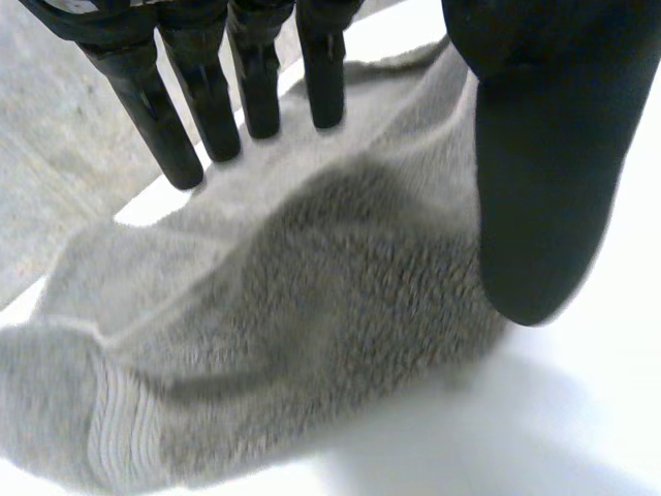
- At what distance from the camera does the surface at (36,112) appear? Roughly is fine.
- Maybe 60 centimeters.
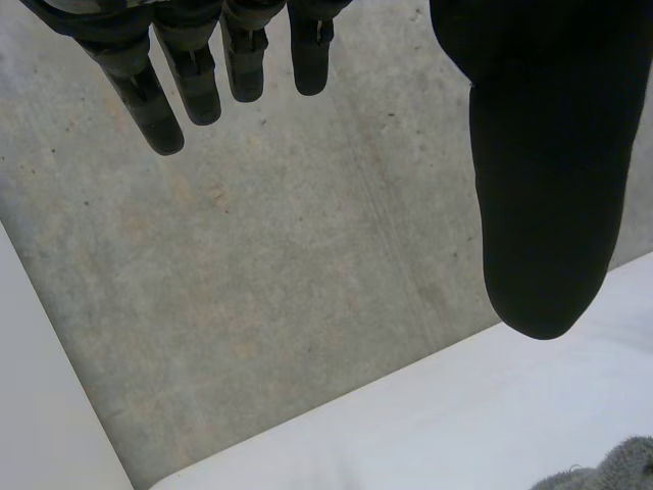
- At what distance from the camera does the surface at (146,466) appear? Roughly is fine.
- Maybe 67 centimeters.
